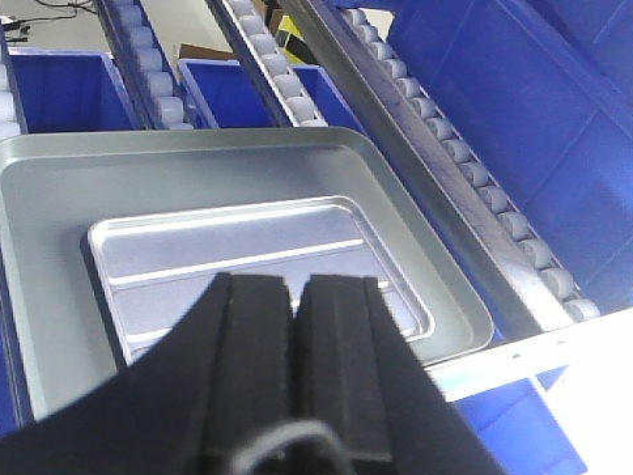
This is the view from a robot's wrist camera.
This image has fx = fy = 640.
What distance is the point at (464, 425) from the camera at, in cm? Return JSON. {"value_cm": 7.9}
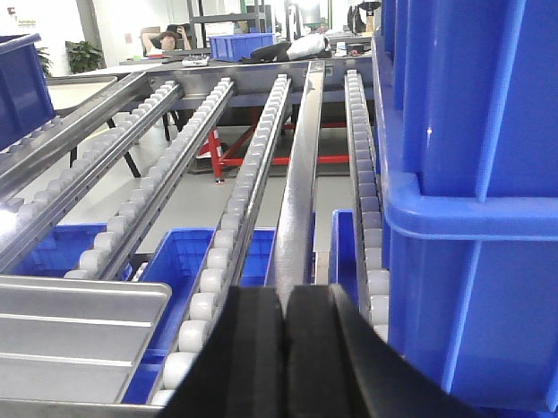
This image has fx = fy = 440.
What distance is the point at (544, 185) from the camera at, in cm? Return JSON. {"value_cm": 22.2}
